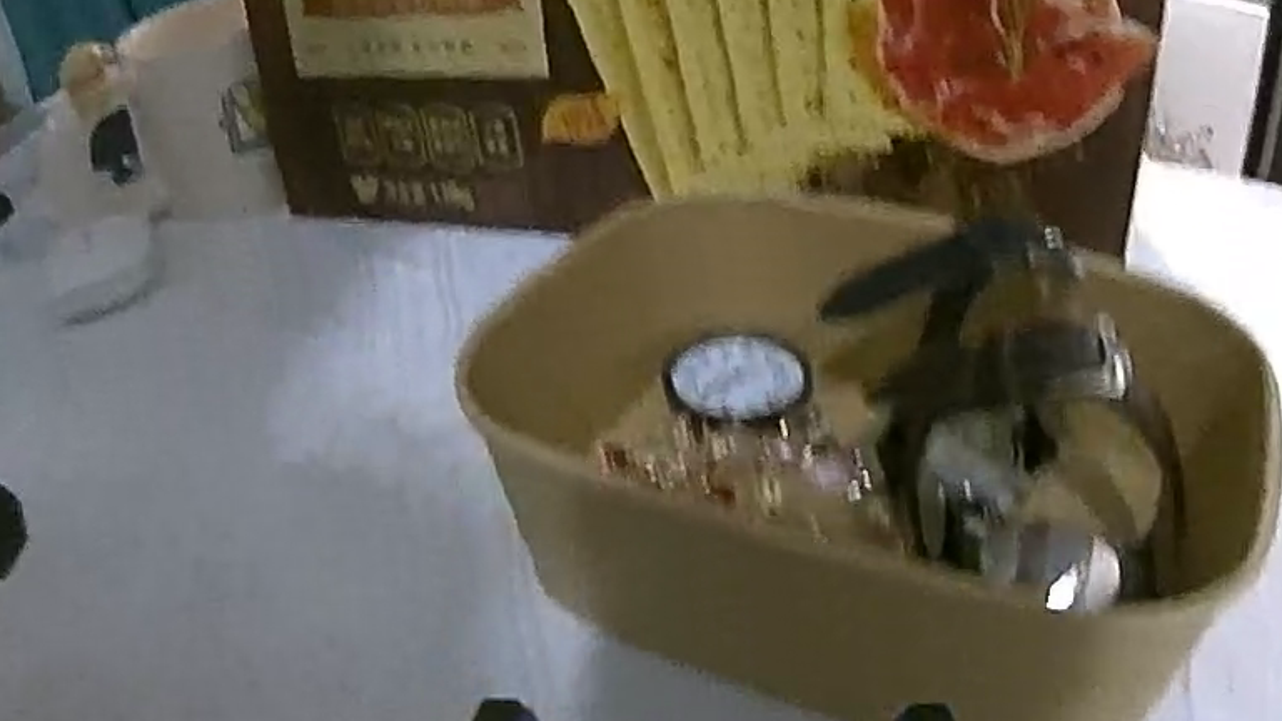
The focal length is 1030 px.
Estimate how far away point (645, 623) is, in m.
0.210
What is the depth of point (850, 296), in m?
0.209
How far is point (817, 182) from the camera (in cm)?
32.3
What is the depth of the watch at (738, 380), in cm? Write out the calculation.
Physical size ≈ 3.9 cm
Edges: (663, 380), (810, 380)
Size in pixels = 810 − 663 = 147 px
Depth = focal length × physical size ÷ size in pixels = 1030 × 3.9 ÷ 147 = 27.3 cm
